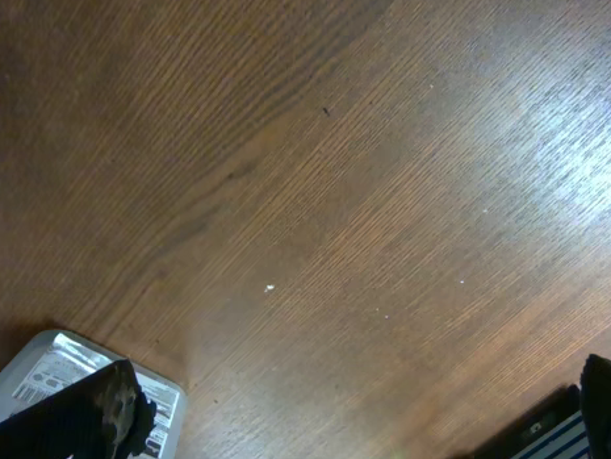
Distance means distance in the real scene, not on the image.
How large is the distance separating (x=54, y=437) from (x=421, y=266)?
0.249m

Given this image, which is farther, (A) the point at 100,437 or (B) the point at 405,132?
(B) the point at 405,132

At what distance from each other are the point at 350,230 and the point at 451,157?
0.079 metres

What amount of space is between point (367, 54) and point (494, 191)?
118 millimetres

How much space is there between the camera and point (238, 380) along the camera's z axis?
13.03 inches

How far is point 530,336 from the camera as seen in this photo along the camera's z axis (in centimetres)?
31.7

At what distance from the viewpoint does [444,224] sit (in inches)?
10.84

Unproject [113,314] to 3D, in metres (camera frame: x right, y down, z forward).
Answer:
(-0.130, 0.058, 0.303)

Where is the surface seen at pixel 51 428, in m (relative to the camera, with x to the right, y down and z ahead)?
(-0.039, 0.031, 0.070)

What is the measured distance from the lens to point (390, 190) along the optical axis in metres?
0.265

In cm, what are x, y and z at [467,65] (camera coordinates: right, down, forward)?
(9.1, -9.3, 23.3)

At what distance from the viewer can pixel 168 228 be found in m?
0.275

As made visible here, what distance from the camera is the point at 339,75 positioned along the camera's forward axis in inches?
9.27

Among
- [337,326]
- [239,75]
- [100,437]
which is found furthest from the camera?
[337,326]

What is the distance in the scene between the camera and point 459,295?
30.0cm

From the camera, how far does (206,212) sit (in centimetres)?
27.1

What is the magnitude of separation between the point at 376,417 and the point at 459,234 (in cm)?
17.6

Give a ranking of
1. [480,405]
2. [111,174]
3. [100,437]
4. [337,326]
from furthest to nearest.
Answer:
[480,405]
[337,326]
[111,174]
[100,437]

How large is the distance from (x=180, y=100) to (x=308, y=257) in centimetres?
12.2

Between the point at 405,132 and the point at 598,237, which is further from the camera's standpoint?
the point at 598,237

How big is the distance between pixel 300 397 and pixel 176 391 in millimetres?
93

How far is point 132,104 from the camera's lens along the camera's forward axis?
0.243m

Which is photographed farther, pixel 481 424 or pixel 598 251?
pixel 481 424
